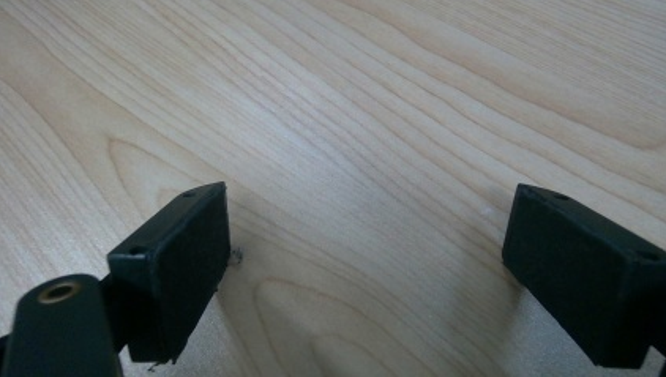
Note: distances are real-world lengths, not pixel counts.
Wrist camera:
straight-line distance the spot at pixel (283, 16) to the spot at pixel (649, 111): 0.15 meters
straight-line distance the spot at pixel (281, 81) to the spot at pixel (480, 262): 0.10 meters
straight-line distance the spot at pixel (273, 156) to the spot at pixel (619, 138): 0.12 meters
